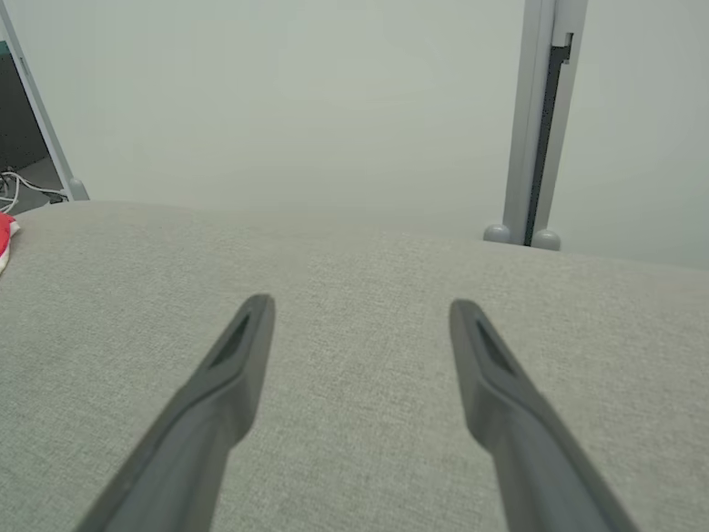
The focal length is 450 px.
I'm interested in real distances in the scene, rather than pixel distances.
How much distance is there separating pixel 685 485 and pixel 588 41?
0.507 meters

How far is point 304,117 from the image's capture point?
2.379ft

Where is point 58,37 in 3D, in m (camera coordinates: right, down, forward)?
(-0.570, -0.440, 0.865)

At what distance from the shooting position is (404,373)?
9.87 inches

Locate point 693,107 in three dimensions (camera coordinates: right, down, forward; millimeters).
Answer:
(391, -183, 502)

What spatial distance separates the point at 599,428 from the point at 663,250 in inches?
19.62

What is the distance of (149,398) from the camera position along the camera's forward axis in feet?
0.824

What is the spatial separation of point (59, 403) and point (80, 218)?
0.341 meters

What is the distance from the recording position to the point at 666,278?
331 mm

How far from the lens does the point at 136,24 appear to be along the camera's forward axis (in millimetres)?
772

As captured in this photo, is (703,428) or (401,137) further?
(401,137)

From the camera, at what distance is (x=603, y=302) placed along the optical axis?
30.1 cm

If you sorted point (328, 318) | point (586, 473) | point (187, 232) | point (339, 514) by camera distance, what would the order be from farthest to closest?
point (187, 232) > point (328, 318) > point (339, 514) > point (586, 473)

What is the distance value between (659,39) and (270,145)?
22.38 inches

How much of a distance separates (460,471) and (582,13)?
0.536 metres

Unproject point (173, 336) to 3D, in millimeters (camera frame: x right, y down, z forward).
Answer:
(-121, 47, 297)

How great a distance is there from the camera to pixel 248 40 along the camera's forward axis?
70.0cm

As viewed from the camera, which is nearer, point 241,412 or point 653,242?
point 241,412

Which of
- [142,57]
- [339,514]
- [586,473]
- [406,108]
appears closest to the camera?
[586,473]

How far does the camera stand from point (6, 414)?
0.252 metres

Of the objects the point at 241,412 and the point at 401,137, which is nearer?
the point at 241,412

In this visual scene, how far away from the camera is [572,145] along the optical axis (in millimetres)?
580

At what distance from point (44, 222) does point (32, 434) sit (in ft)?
1.231
